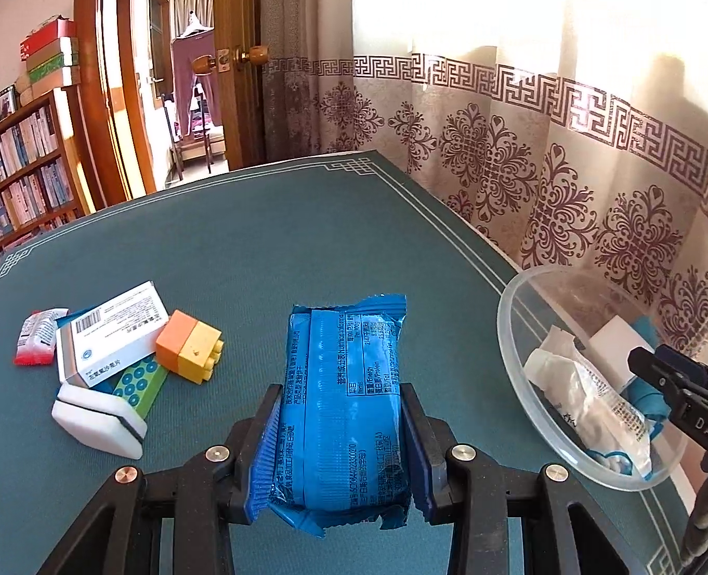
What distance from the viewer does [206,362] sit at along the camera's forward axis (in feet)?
0.632

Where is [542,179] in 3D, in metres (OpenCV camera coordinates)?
(0.192, -0.113, 0.273)

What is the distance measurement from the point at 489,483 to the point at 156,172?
2.981 metres

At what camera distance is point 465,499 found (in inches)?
2.33

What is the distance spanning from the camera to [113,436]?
134 mm

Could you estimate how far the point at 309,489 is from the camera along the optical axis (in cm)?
8.4

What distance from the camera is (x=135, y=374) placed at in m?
0.190

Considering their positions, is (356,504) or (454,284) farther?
(454,284)

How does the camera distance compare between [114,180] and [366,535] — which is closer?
[366,535]

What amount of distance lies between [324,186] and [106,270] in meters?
0.315

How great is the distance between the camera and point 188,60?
181.1cm

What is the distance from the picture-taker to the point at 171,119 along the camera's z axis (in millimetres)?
2359

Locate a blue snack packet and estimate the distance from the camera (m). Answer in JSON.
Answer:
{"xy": [345, 401], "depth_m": 0.104}

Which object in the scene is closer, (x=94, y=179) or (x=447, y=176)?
(x=447, y=176)

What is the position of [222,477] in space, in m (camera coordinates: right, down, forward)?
(-0.034, 0.049, 0.067)

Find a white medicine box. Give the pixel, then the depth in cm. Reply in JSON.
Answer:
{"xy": [113, 334], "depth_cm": 18.5}

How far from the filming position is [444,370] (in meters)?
0.225

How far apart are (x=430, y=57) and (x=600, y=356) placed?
1.398 feet

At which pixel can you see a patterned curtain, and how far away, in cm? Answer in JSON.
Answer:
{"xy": [575, 162], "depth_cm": 22.9}

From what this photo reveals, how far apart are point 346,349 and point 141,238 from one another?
0.369 metres

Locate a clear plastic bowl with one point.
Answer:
(508, 339)

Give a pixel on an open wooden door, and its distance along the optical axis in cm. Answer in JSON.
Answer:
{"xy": [232, 74], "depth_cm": 55.7}
